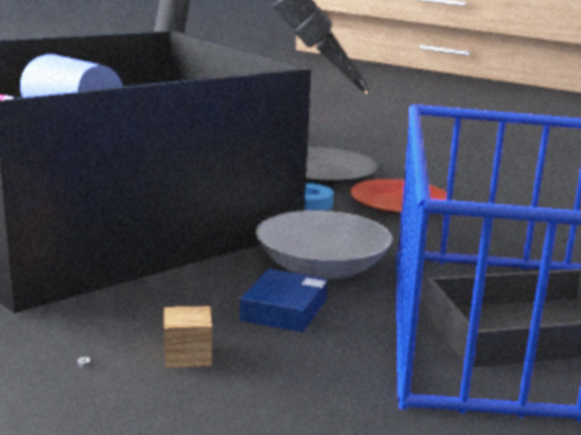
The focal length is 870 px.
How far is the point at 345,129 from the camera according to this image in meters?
1.71

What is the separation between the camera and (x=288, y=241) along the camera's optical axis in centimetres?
110.2

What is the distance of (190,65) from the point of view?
1.29 meters

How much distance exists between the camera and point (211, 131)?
1.03 meters

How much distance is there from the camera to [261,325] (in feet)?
3.01

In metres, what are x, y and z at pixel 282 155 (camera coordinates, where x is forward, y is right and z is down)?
(1.113, -0.009, -0.078)

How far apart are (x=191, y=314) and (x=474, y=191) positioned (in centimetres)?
67.8

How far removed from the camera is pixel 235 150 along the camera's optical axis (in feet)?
3.48

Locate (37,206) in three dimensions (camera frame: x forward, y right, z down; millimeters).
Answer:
(911, -252, -10)

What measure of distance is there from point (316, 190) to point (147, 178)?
36.3 centimetres

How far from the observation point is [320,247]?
1.11 metres

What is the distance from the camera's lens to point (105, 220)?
3.175 ft

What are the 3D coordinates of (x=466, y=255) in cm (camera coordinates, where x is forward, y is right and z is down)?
(108.9, 22.4, 4.8)

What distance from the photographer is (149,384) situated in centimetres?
80.3

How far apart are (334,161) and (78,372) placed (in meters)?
0.75
